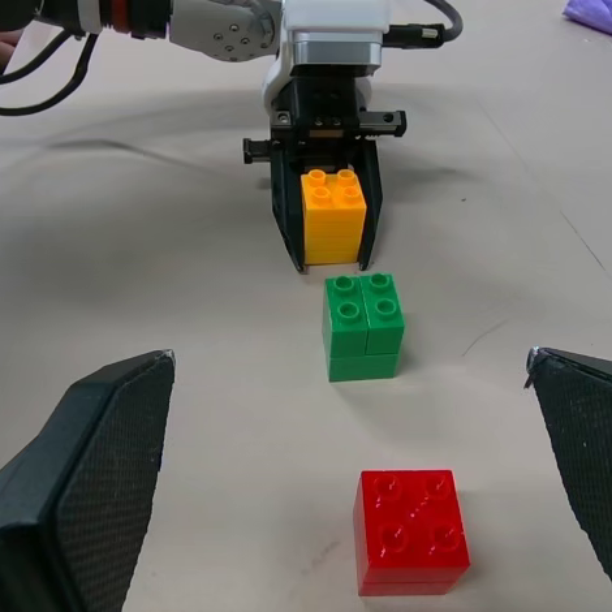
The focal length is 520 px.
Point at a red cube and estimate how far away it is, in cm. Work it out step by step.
Position in the image: (413, 528)
Edges: (410, 471), (413, 596)
Span in the image = √((413 − 410)² + (596 − 471)²) = 125 px
Physical span ≈ 4.0 cm
Distance from the camera = focal length × physical span / span in the image = 520 × 4.0 / 125 = 16.6 cm
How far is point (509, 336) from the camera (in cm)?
24.8
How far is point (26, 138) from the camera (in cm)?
36.4
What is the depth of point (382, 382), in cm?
23.1
